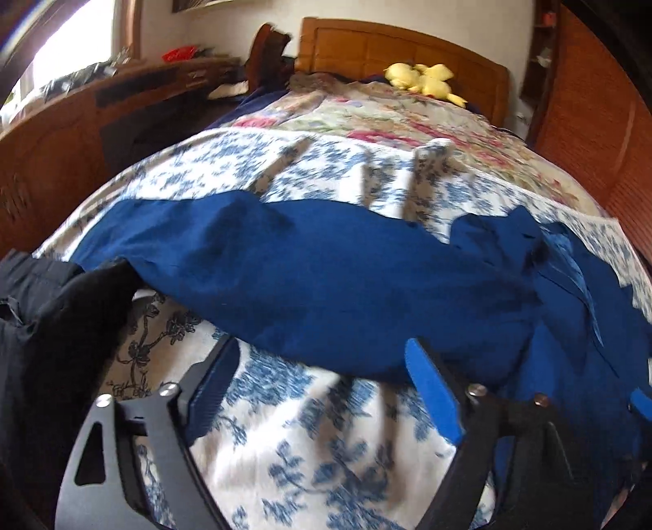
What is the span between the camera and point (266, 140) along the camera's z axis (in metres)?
0.40

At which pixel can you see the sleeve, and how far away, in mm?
(285, 277), 176 mm

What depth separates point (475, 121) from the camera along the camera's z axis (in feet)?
3.21

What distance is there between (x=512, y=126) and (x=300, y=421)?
215.1 cm

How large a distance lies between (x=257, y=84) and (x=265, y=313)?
99.4 cm

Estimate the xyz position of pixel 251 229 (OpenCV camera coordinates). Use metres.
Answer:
(-0.064, -0.036, 0.210)

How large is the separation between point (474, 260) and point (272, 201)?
8.02 inches

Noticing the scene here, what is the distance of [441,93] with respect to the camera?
1.04m

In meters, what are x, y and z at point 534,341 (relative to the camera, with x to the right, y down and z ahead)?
(0.148, 0.049, 0.125)

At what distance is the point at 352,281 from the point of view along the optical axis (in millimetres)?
170

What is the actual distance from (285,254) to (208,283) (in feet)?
0.21

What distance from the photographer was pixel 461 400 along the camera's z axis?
65 millimetres

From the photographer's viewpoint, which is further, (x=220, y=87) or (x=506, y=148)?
(x=220, y=87)

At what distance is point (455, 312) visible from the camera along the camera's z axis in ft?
0.47

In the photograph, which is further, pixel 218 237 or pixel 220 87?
pixel 220 87

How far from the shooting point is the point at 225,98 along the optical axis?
3.242 feet

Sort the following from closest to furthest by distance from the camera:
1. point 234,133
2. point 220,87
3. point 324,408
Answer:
point 324,408, point 234,133, point 220,87

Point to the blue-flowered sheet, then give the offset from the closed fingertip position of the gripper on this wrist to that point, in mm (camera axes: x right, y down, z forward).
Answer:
[305,440], offset (-9, 54, -21)

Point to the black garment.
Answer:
[45, 334]

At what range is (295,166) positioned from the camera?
323 millimetres
